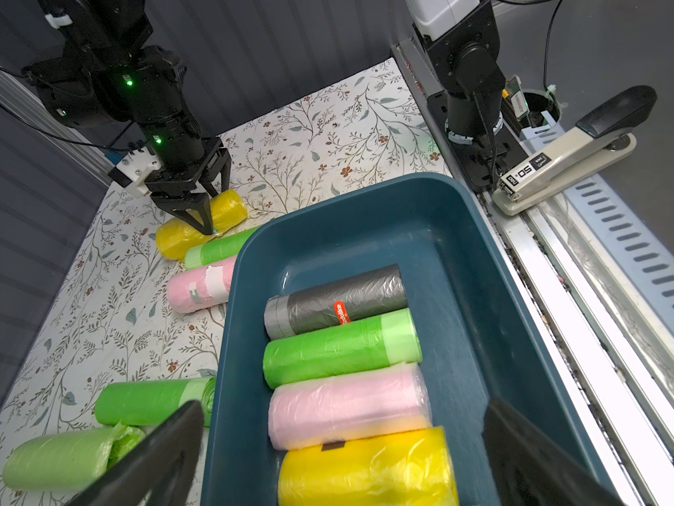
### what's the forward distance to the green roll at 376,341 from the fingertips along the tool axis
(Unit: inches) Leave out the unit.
4.8

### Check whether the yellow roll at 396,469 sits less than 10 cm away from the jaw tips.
No.

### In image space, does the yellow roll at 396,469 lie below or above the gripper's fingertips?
Below.

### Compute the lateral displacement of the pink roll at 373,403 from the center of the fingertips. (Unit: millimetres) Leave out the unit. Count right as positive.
24

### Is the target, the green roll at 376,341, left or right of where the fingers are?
right

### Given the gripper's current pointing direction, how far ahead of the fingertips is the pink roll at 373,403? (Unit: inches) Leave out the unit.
3.1

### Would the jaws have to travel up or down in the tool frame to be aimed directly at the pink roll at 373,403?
down

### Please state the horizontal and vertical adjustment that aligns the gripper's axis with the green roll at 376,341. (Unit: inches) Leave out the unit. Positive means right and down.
1.2, 3.4

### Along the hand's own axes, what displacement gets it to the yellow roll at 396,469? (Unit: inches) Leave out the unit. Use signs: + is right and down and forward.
1.5, 4.7, 1.8

